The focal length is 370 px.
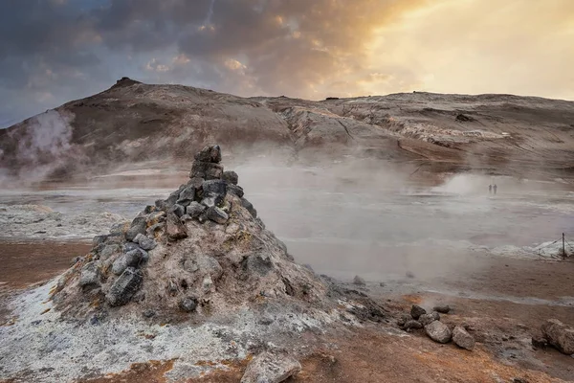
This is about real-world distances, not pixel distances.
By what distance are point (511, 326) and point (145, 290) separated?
5.27 m

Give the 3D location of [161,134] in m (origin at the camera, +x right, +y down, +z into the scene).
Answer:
(-13.85, -6.27, 40.97)

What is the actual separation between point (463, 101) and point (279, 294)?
6144 cm

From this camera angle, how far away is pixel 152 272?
489cm

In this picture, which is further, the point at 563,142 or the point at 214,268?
the point at 563,142

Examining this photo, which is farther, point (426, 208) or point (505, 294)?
point (426, 208)

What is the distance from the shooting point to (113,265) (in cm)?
490

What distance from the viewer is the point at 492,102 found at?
55531 mm

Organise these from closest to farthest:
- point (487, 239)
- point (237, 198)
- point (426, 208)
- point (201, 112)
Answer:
point (237, 198), point (487, 239), point (426, 208), point (201, 112)

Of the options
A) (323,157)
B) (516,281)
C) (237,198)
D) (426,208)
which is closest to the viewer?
(237,198)

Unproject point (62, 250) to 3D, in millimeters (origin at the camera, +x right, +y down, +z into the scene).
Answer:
(-5688, 1492, 9438)

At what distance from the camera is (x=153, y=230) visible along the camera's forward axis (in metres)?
5.45

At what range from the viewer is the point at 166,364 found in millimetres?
3818

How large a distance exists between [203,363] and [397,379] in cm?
201

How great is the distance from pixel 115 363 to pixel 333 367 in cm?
227

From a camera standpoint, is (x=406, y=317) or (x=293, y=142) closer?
(x=406, y=317)

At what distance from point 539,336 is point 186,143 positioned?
3802 cm

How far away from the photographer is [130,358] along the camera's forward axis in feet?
12.8

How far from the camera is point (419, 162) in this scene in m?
33.4

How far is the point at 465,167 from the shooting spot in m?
31.2

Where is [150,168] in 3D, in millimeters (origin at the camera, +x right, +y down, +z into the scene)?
(-12396, -2131, 33844)

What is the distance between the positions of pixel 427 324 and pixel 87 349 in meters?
4.30

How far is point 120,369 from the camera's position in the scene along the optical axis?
12.3 ft
